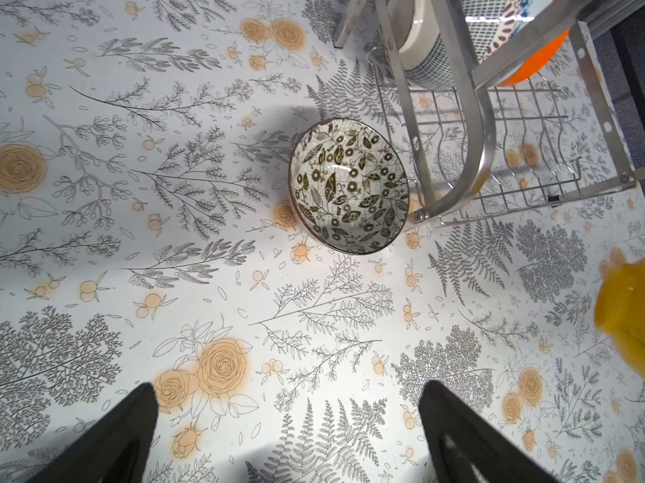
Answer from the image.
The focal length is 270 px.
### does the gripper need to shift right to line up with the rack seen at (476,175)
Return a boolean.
True

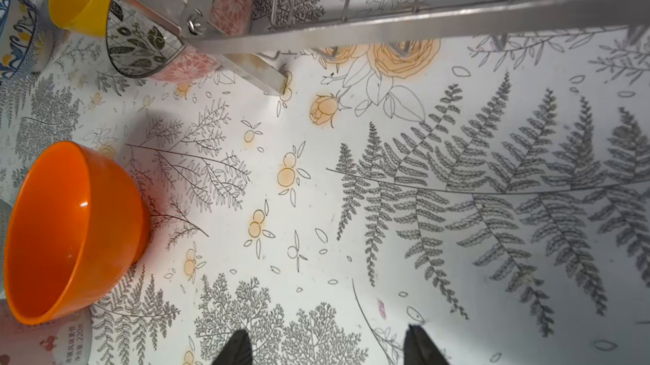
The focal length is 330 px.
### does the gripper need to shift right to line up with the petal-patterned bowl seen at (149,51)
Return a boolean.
False

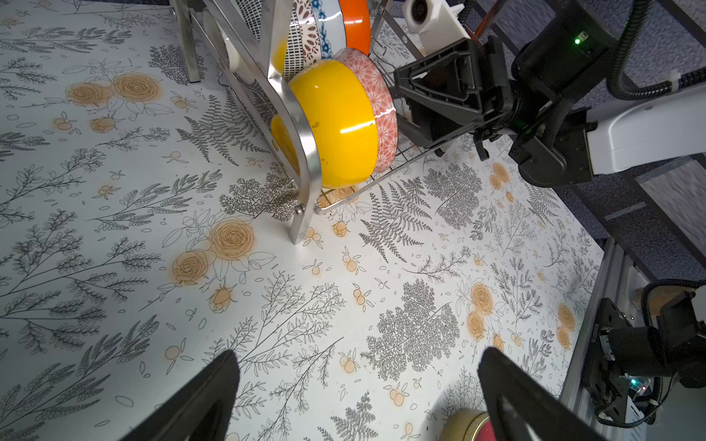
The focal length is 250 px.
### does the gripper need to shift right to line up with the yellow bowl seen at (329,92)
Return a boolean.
False

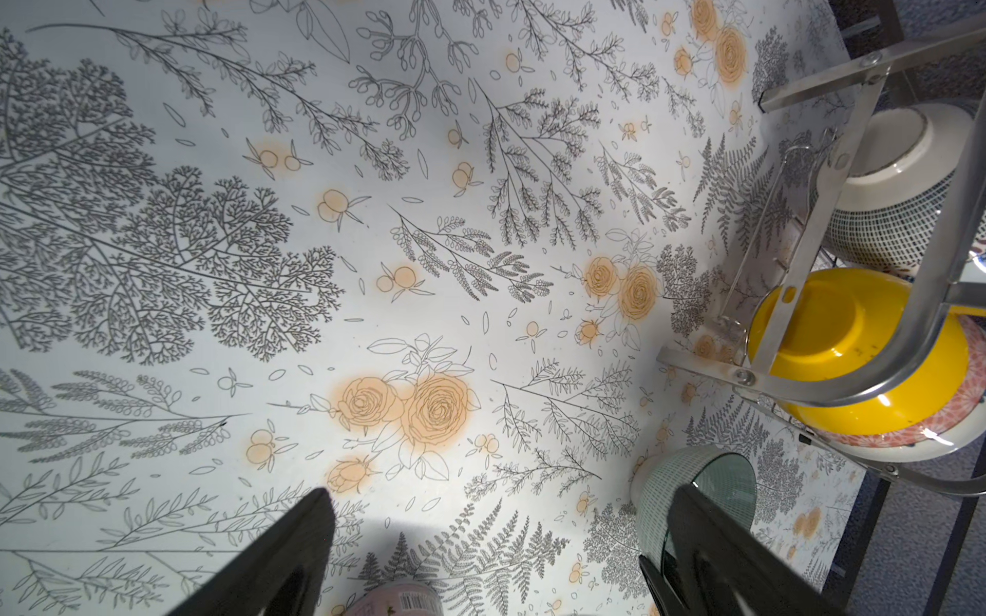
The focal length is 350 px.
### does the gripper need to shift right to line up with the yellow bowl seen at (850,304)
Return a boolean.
True

